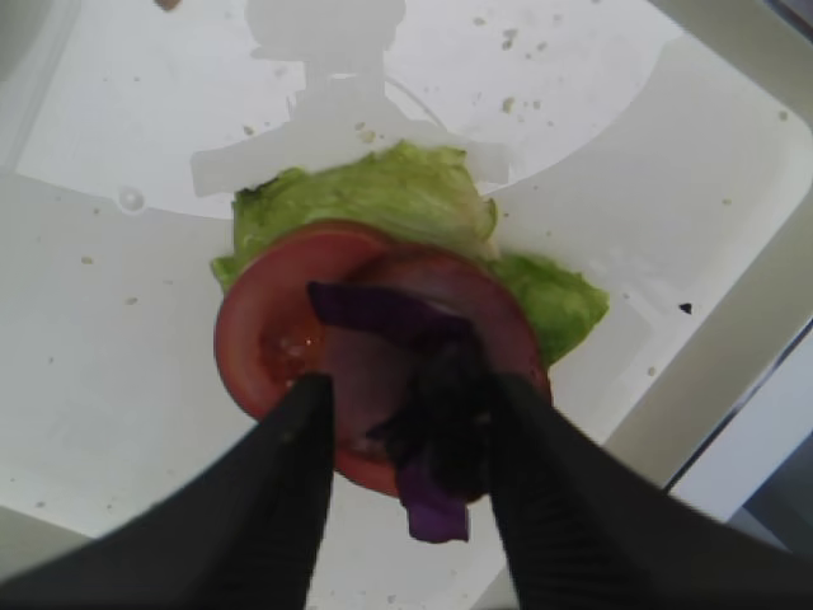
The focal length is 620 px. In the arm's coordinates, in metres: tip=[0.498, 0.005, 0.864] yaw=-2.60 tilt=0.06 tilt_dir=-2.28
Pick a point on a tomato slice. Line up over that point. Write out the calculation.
Tomato slice: at (275, 337)
Where the gripper would land: (410, 402)
Offset right in the image ~ -0.032 m
Offset up in the image ~ -0.002 m
Image right, in the arm's axes = (cos(yaw), sin(yaw)) = (cos(-2.60), sin(-2.60)) = (-0.857, -0.516)
Image up, in the arm's axes = (-sin(yaw), cos(yaw)) = (0.516, -0.857)
Move = offset right * image right + offset up * image up = -0.032 * (-0.857, -0.516) + (-0.002) * (0.516, -0.857) = (0.026, 0.018) m
Target = tip + move = (0.498, 0.005) + (0.026, 0.018) = (0.524, 0.023) m
Length of the move = sqrt(0.026**2 + 0.018**2) = 0.032 m
Lined up already (within 0.02 m)? 0.032 >= 0.02, so no
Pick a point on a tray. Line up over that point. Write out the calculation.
Tray: at (114, 420)
Where the gripper would land: (410, 402)
Offset right in the image ~ -0.088 m
Offset up in the image ~ -0.042 m
Image right, in the arm's axes = (cos(yaw), sin(yaw)) = (cos(-2.60), sin(-2.60)) = (-0.857, -0.516)
Image up, in the arm's axes = (-sin(yaw), cos(yaw)) = (0.516, -0.857)
Move = offset right * image right + offset up * image up = -0.088 * (-0.857, -0.516) + (-0.042) * (0.516, -0.857) = (0.054, 0.081) m
Target = tip + move = (0.498, 0.005) + (0.054, 0.081) = (0.552, 0.086) m
Length of the move = sqrt(0.054**2 + 0.081**2) = 0.097 m
Lined up already (within 0.02 m)? 0.097 >= 0.02, so no
